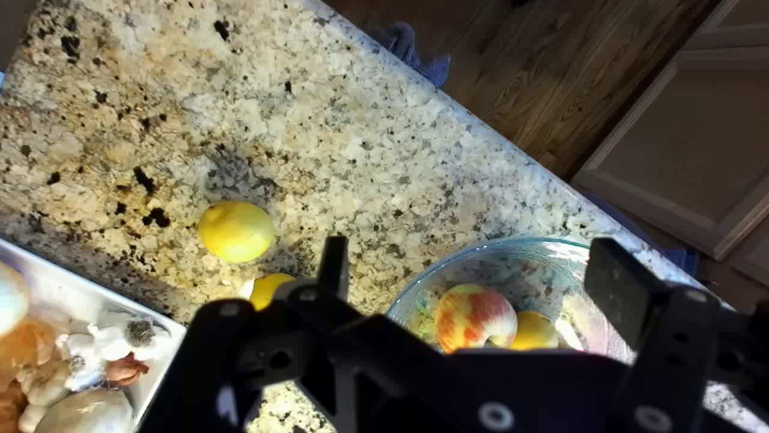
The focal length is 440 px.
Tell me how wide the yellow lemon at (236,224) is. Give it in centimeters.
approx. 6.7 cm
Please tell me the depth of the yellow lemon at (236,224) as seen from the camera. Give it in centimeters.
approx. 41.0 cm
